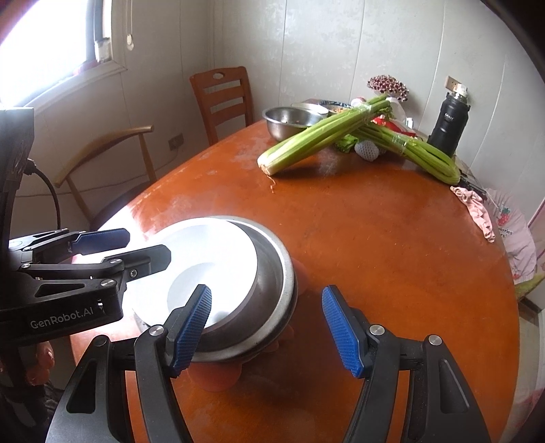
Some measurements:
Question: the steel bowl at (272, 293) vs the point at (177, 114), which is further away
Answer: The point at (177, 114).

Question: What's the z-distance of the white bowl at (211, 259) from the camera?
Answer: Around 17.4 cm.

Question: The point at (155, 227) or the point at (210, 65), which one's closer?
Answer: The point at (155, 227).

Question: Compare the point at (384, 316) with the point at (214, 228): which one is closer to the camera?
Answer: The point at (214, 228).

